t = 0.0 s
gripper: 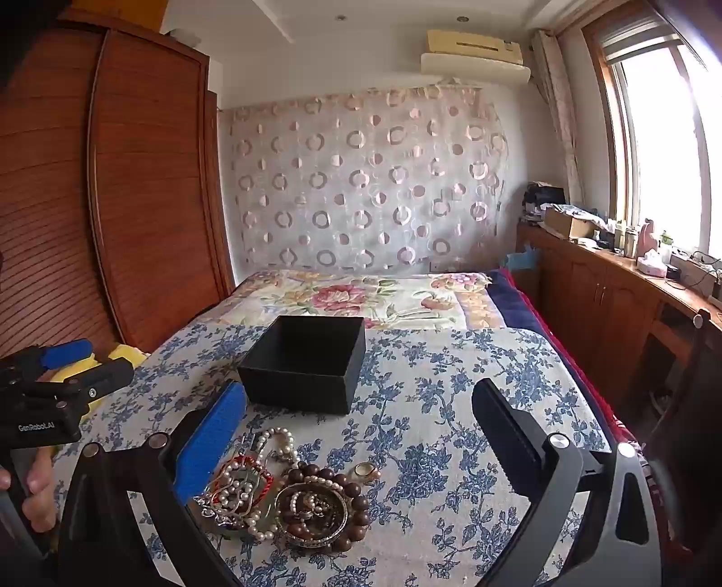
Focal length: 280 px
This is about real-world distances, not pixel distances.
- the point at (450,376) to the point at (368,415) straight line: 0.12 m
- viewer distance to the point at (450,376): 0.33 m
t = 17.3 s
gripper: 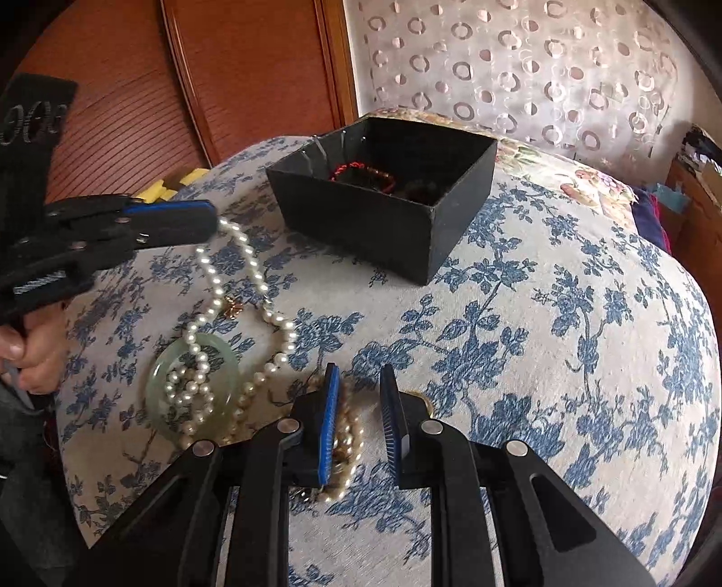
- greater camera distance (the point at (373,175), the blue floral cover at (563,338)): the point at (373,175)
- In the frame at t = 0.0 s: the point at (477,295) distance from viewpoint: 1.25 m
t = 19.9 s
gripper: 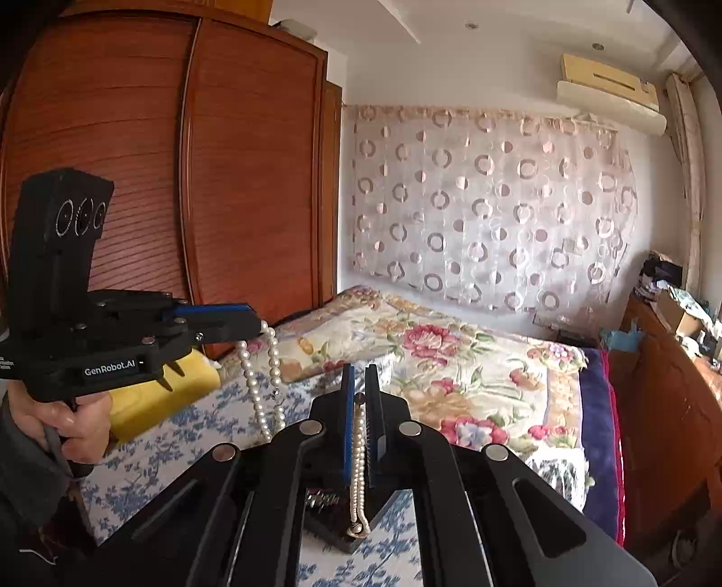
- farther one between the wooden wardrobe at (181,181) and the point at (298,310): the point at (298,310)
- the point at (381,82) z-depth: 1.78 m
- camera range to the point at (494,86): 1.36 m
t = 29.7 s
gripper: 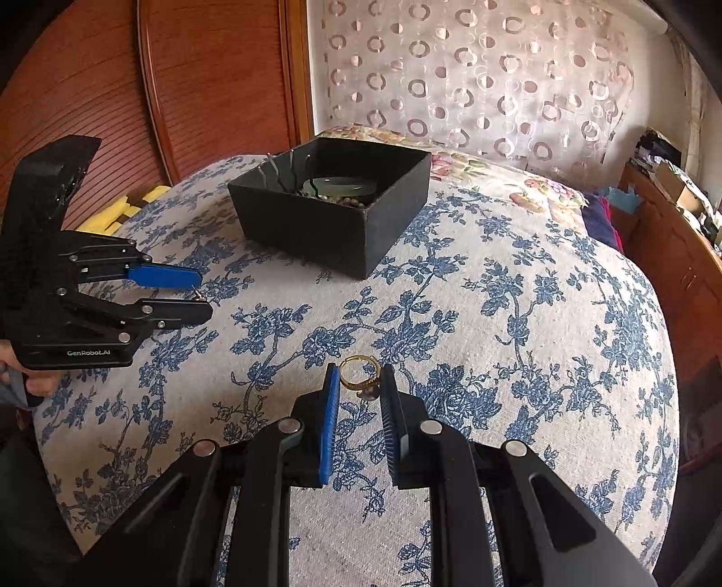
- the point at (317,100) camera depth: 1.85 m
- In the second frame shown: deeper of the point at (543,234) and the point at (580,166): the point at (580,166)
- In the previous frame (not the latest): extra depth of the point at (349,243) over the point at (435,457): 2.36 m
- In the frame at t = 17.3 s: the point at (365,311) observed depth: 0.16 m
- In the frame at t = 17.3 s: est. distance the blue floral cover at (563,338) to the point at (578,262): 0.08 m
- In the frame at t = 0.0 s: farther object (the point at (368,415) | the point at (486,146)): the point at (486,146)
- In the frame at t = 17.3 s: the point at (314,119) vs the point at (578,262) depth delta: 0.90 m
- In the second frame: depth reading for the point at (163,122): 0.57 m
